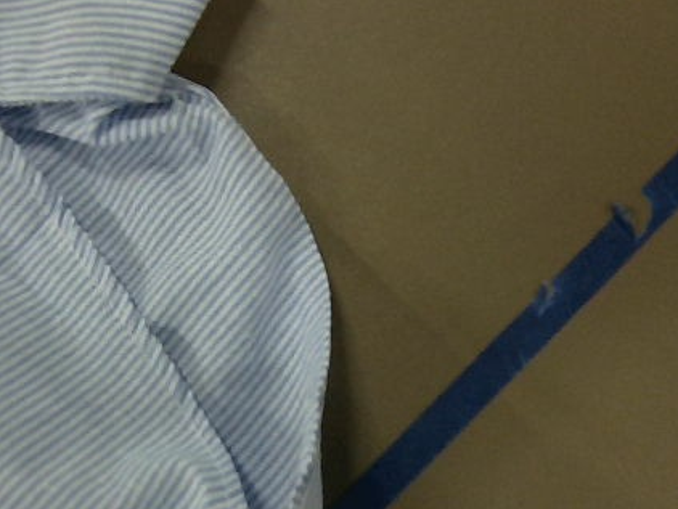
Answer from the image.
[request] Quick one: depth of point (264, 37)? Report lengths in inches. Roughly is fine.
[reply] about 8 in
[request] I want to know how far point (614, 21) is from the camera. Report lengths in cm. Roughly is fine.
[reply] about 20 cm
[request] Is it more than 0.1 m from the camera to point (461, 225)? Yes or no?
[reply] yes
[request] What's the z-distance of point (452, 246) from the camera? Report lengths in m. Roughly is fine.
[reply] about 0.19 m
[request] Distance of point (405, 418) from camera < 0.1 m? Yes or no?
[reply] no
